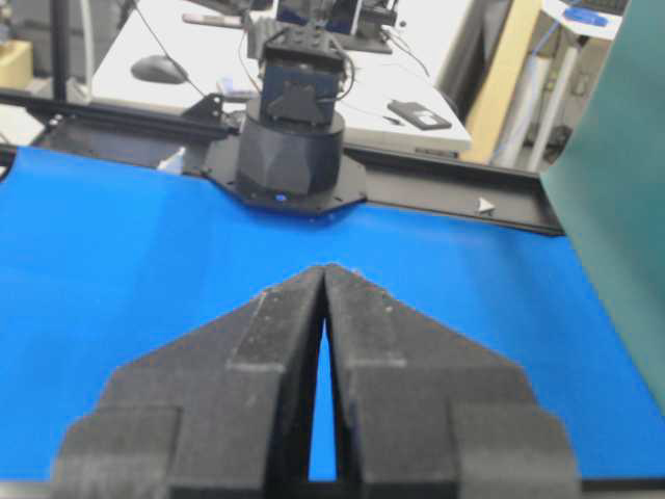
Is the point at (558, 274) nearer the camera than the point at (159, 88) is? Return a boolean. true
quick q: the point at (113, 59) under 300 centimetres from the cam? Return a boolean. true
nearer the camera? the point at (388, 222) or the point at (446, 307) the point at (446, 307)
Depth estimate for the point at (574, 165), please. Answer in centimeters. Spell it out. seventy-five centimetres
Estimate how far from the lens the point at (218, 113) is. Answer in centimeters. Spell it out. ninety-five centimetres
